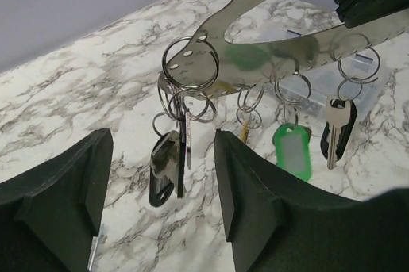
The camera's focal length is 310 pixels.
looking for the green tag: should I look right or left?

right

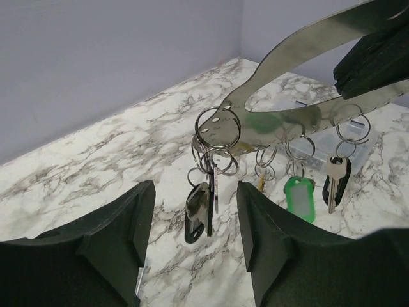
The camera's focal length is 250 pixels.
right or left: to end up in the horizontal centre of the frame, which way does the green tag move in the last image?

left

